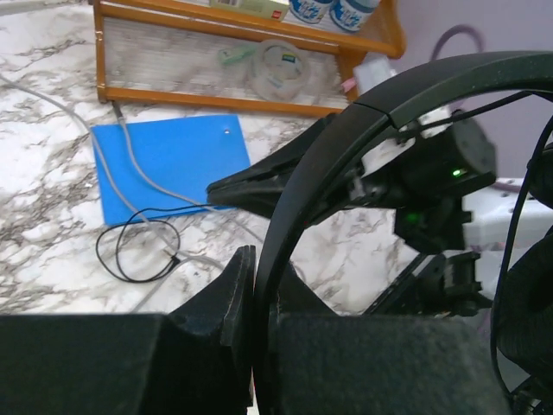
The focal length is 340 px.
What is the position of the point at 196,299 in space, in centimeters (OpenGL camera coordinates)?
(-2.1, -2.3, -8.7)

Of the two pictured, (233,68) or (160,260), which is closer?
(160,260)

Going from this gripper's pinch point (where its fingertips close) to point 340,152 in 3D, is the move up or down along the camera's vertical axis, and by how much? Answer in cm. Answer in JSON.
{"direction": "up", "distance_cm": 3.3}

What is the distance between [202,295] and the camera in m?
0.09

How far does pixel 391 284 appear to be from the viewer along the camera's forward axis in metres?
0.61

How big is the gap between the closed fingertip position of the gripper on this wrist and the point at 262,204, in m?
0.16

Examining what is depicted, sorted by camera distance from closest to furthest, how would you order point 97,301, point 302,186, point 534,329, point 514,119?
point 302,186, point 534,329, point 97,301, point 514,119

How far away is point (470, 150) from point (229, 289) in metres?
0.25

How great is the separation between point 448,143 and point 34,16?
0.64 metres

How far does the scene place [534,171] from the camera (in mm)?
129

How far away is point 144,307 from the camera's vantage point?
0.45 metres

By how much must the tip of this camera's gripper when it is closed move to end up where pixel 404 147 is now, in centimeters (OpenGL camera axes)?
(11.6, 7.5, -14.4)

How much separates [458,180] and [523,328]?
6.61 inches

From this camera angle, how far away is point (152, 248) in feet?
1.56

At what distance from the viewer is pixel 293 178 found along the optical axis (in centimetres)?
9.5

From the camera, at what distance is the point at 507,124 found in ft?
2.17

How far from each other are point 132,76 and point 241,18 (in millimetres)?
210

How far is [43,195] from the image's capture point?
1.461 ft

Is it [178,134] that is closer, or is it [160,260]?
[160,260]

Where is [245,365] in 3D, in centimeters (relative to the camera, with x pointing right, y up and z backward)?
(-0.9, -3.9, -8.6)

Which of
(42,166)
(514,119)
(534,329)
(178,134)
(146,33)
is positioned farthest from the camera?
(514,119)

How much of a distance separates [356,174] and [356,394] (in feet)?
0.80

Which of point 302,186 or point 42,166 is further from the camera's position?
point 42,166

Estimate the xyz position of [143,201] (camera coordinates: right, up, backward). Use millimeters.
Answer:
(-195, 15, -484)

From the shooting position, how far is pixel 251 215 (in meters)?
0.55

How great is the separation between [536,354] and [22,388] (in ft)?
0.54

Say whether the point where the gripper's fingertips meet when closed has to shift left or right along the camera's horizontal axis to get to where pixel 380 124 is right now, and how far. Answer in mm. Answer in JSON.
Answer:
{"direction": "right", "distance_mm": 30}
